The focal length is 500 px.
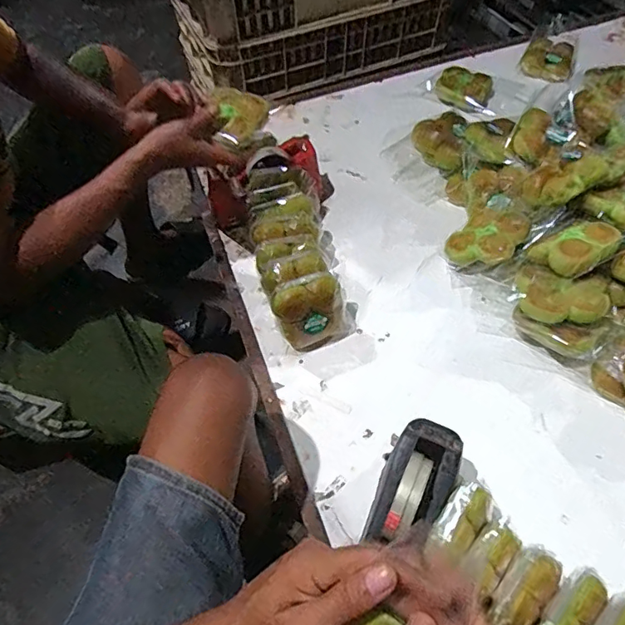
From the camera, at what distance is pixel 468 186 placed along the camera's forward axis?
0.84m

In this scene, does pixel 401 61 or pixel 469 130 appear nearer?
pixel 469 130

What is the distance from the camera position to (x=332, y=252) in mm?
841

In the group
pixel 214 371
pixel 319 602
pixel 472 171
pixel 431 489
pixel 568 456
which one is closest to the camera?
pixel 319 602

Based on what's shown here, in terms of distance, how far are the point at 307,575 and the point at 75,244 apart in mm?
555

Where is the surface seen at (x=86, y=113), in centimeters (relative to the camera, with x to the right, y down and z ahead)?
(-47.4, -41.9, 104.1)

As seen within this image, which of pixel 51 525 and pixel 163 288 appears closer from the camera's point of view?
pixel 51 525

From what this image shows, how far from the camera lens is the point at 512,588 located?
47.5 cm

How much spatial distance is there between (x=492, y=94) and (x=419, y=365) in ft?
2.12

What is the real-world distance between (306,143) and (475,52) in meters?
0.57

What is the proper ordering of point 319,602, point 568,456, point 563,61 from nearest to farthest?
point 319,602 → point 568,456 → point 563,61

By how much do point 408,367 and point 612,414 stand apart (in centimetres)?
27.1

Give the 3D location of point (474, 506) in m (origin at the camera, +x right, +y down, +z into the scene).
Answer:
(0.167, 0.201, 0.512)

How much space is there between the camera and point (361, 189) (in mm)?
929

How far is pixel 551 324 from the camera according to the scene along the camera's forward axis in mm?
682

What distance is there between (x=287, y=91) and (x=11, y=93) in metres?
0.55

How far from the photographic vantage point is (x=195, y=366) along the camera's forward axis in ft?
1.58

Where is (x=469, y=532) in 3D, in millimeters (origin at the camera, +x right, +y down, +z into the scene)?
(159, 223, 502)

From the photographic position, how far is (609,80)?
3.270 ft

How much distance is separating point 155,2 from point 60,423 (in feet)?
5.82

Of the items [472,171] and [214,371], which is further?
[472,171]

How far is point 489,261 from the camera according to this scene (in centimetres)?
74.7

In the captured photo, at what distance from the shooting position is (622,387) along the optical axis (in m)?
0.63
